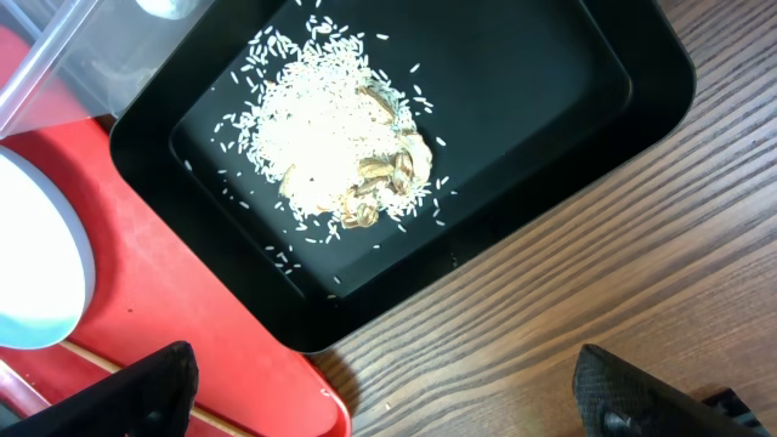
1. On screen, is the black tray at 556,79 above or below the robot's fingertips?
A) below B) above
B) above
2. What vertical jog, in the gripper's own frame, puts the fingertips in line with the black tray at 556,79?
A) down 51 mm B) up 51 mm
B) up 51 mm
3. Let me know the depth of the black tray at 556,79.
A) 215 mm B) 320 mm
A) 215 mm
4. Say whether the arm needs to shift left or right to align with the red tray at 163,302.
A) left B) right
A) left
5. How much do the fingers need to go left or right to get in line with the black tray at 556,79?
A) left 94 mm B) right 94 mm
B) right 94 mm
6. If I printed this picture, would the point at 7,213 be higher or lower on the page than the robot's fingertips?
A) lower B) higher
B) higher
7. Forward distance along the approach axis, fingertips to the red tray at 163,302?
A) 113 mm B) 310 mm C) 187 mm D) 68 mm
C) 187 mm
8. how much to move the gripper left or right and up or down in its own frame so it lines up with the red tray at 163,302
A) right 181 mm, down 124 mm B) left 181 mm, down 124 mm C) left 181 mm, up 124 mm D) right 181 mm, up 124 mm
B) left 181 mm, down 124 mm
